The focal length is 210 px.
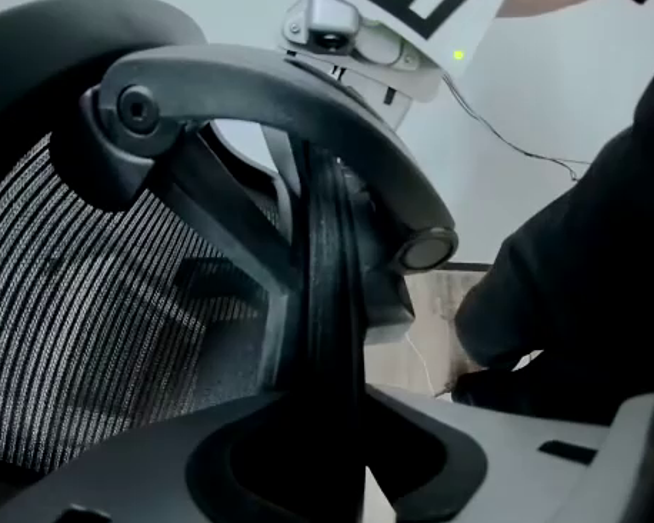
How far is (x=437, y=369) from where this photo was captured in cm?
88.2

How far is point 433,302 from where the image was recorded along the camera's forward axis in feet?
3.54

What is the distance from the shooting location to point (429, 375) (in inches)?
34.34

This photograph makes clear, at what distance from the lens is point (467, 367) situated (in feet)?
2.79

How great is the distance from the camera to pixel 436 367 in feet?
2.91
